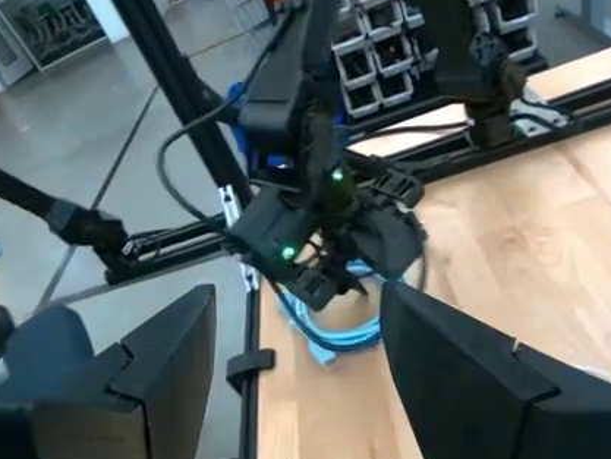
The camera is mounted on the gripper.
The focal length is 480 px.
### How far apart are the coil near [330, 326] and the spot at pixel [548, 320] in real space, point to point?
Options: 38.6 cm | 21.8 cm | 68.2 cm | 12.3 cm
21.8 cm

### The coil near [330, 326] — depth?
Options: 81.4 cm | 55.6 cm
55.6 cm

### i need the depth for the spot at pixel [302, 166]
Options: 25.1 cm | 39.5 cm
39.5 cm

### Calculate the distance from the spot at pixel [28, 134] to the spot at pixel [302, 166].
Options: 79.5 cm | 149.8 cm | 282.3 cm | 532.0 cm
532.0 cm

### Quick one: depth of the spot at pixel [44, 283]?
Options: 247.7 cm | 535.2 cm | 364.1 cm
247.7 cm

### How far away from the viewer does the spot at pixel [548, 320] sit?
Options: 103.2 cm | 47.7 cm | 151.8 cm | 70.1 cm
47.7 cm

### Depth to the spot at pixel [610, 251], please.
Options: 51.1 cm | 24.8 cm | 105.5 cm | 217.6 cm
51.1 cm

